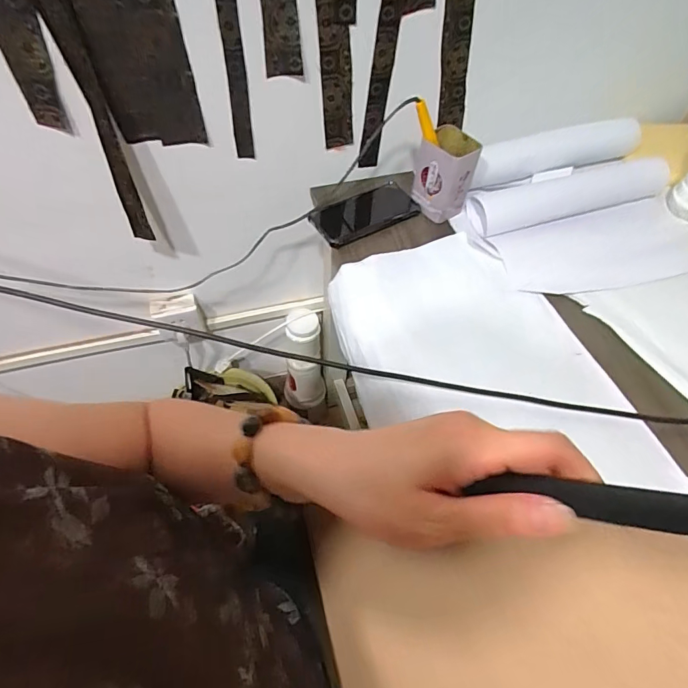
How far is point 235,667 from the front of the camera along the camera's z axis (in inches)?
10.17

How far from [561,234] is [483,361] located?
26.9 cm

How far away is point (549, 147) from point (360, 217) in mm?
330

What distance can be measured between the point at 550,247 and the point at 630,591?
55.3cm

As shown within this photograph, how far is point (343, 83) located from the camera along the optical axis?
618 mm

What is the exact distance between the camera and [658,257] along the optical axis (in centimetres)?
64.9

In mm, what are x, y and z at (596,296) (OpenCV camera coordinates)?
(349, -66, 606)

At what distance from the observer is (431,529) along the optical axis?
0.687 feet

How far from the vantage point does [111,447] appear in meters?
0.326

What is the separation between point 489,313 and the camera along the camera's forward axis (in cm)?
58.2

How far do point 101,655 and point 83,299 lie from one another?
755mm

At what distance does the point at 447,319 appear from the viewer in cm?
58.1

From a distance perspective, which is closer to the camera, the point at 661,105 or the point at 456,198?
the point at 456,198

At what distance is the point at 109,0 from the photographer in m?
0.505

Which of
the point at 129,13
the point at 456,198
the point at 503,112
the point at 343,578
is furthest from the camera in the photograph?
the point at 503,112

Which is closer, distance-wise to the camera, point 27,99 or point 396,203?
point 27,99

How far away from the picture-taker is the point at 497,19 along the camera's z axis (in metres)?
0.593

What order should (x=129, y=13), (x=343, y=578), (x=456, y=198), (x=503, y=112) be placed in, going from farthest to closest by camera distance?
(x=503, y=112), (x=456, y=198), (x=129, y=13), (x=343, y=578)

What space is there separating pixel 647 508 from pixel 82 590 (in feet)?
0.817

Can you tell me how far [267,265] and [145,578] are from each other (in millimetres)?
707

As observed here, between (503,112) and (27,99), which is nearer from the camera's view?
(27,99)

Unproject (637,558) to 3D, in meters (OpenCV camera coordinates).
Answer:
(0.121, 0.089, 0.182)

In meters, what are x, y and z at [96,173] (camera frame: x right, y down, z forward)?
(-0.348, -0.240, 0.616)
